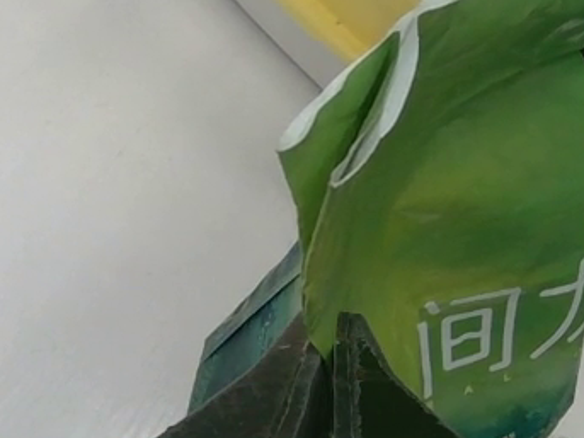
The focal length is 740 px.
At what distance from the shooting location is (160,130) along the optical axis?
17.28 inches

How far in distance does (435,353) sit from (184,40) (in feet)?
1.093

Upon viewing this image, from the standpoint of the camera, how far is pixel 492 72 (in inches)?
6.28

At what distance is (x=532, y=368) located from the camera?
0.665ft

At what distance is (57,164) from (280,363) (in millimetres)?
339

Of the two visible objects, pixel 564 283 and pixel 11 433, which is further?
pixel 11 433

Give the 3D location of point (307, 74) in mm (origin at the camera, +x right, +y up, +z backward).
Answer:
(11, 91, -471)

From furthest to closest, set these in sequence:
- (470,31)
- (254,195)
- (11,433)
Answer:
(254,195), (11,433), (470,31)

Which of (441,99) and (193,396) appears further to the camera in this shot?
(193,396)

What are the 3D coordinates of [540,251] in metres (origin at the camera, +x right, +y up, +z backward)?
(0.063, -0.008, -0.181)

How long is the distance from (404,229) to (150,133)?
0.295m

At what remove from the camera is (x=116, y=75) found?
17.76 inches

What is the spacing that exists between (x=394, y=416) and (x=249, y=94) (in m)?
0.386

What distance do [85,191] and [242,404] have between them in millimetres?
341

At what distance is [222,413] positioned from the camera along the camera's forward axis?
9.1 centimetres

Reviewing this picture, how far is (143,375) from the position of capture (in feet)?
1.230

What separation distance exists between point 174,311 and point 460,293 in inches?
9.28

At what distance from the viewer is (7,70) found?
44.2cm

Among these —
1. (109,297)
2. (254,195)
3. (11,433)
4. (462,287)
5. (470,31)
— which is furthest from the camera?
(254,195)

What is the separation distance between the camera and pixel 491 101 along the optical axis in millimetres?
165

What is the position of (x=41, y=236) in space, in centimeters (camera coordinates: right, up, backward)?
(-13.0, -0.9, -40.0)

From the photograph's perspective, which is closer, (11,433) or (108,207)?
(11,433)

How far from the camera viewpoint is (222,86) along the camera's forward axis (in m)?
0.459
